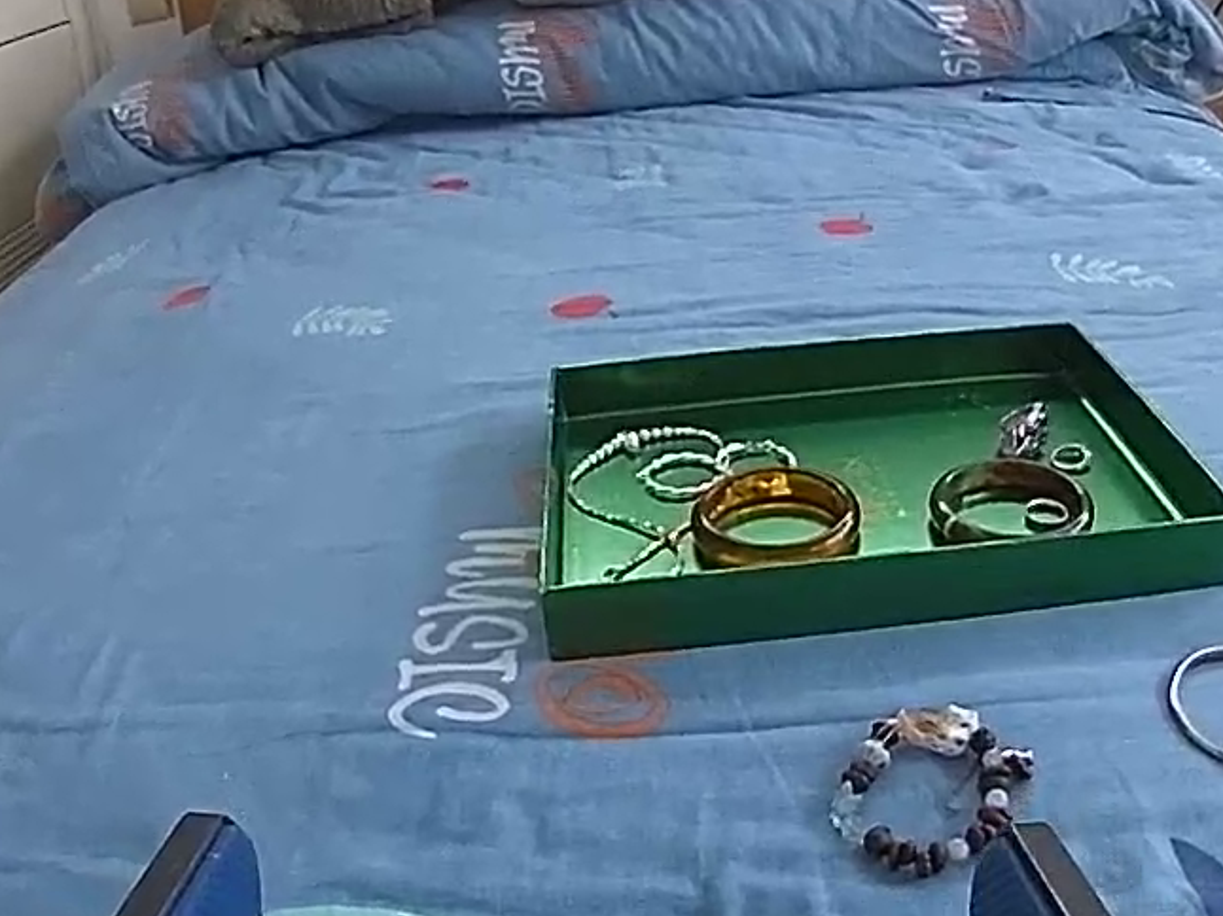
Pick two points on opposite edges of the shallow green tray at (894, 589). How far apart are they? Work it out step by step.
Actual size ≈ 31.4 cm
Edges: (541, 515), (1193, 452)
Size in pixels = √((1193 − 541)² + (515 − 452)²) = 655 px
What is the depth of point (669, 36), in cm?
134.0
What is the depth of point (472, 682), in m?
0.459
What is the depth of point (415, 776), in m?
0.420
